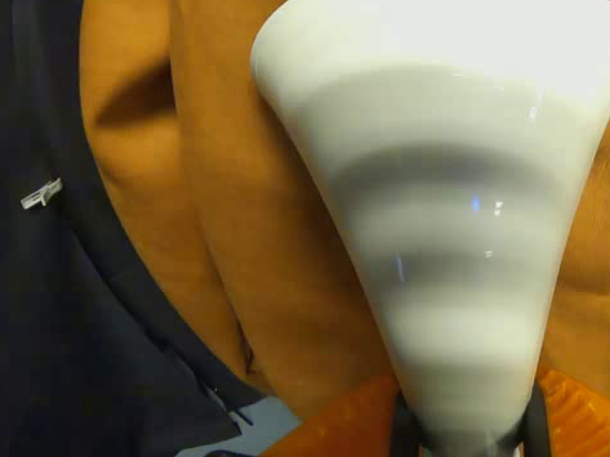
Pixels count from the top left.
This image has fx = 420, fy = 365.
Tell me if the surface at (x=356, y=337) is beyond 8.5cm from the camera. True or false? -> True.
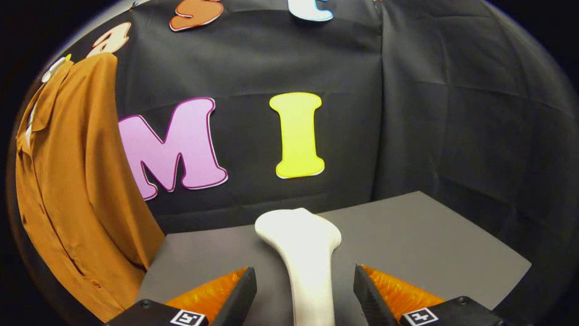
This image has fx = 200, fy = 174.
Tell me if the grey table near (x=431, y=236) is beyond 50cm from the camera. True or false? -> False.
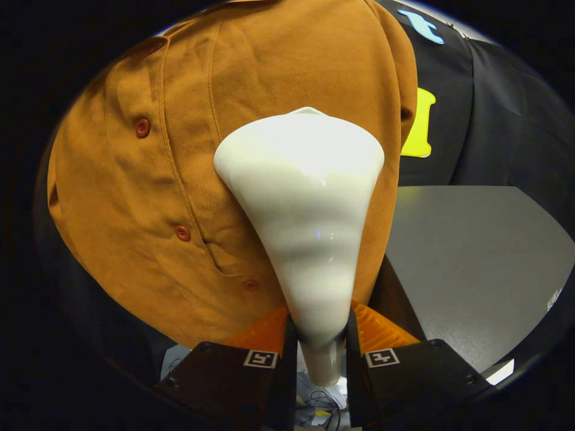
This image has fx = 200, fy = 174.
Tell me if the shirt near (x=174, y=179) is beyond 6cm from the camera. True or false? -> True.
